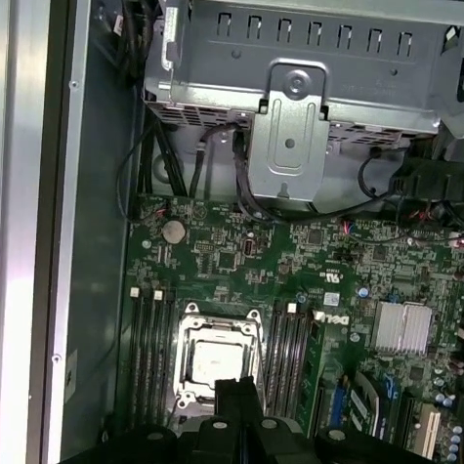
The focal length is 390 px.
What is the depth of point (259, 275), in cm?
34.5
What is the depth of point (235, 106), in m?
0.25
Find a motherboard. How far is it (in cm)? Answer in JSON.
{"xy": [338, 314], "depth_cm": 34.7}
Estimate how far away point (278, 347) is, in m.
0.35
